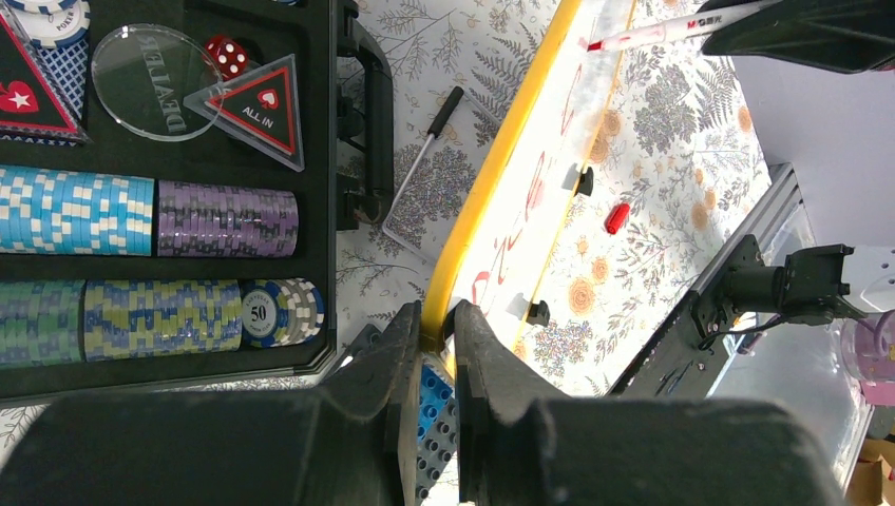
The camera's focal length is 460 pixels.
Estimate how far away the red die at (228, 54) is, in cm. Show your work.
Real span ≈ 2.4 cm
Edge pixels: (218, 35), (240, 74)
Apparent span = √((240 − 218)² + (74 − 35)²) = 45 px
Depth = focal length × real span ÷ apparent span = 460 × 2.4 ÷ 45 = 24.5 cm
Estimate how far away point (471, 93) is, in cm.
41.2
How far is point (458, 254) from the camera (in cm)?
12.4
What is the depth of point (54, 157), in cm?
21.0
